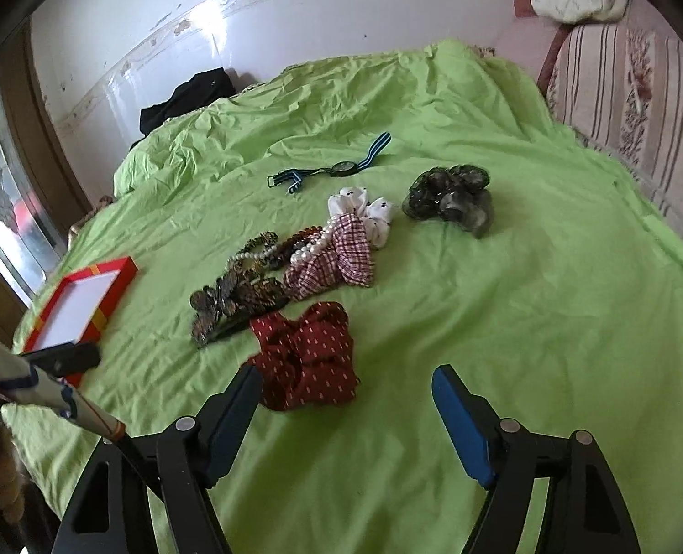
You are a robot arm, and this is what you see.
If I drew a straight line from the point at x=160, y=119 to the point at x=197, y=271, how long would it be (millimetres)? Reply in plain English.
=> The distance separating the point at x=160, y=119 and the point at x=197, y=271 is roughly 645 mm.
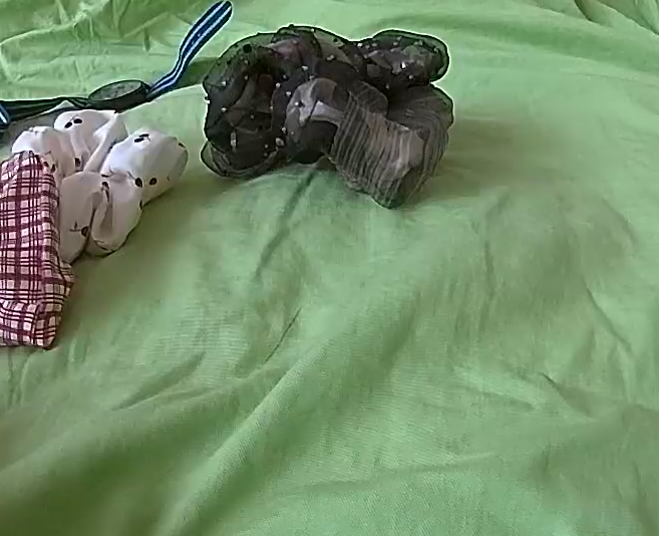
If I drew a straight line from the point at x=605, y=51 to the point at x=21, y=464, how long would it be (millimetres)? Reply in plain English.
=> The distance separating the point at x=605, y=51 and the point at x=21, y=464 is roughly 351 mm.
